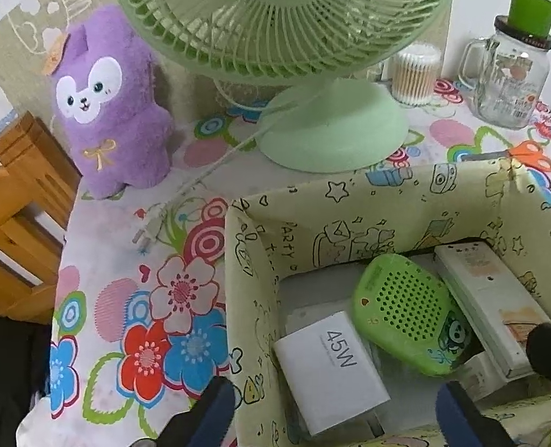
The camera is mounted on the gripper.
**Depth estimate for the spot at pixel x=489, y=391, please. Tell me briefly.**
Approximately 5.7 inches.

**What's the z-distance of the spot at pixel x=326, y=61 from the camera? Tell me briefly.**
8.4 inches, roughly.

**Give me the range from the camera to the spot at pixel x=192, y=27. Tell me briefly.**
Maybe 7.2 inches.

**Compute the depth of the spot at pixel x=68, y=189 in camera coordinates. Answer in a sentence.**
The spot at pixel x=68, y=189 sits about 16.3 inches away.

